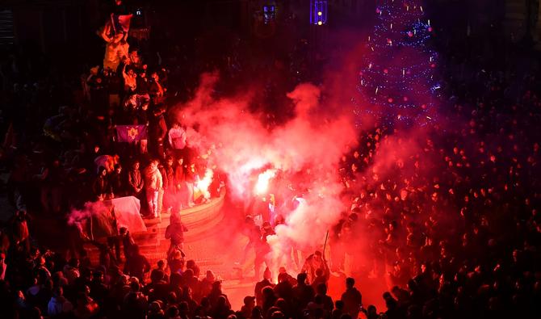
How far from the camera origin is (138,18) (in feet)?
96.3

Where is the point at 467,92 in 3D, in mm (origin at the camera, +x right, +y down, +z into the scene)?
(6259, -2134, 18969)

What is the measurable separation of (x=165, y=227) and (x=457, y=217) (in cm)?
611

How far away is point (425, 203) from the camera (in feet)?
37.4

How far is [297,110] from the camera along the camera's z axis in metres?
19.2

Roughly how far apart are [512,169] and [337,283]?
14.4 feet

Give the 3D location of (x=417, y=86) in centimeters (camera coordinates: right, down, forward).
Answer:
(422, -211, 1708)

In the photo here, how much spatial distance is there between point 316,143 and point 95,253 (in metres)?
6.77

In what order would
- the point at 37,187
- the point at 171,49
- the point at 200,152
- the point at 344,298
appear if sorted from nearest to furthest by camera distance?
the point at 344,298 → the point at 37,187 → the point at 200,152 → the point at 171,49

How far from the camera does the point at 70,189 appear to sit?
11.6m

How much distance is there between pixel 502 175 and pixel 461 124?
4.10 metres

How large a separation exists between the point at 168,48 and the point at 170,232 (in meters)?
14.9

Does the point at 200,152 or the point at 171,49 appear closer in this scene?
the point at 200,152

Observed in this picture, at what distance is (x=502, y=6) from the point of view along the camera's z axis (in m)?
27.7

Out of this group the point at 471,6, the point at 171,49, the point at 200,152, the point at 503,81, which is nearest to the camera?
the point at 200,152

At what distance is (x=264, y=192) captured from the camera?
13.6 m

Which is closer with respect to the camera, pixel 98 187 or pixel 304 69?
pixel 98 187

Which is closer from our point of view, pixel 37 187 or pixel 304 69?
pixel 37 187

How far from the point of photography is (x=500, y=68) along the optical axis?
22.6 metres

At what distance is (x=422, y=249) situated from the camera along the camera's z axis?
10.1 m

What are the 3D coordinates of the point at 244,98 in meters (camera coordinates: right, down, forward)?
(-0.91, -2.12, 20.58)

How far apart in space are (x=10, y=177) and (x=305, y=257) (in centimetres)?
635

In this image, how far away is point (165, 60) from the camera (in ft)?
77.3
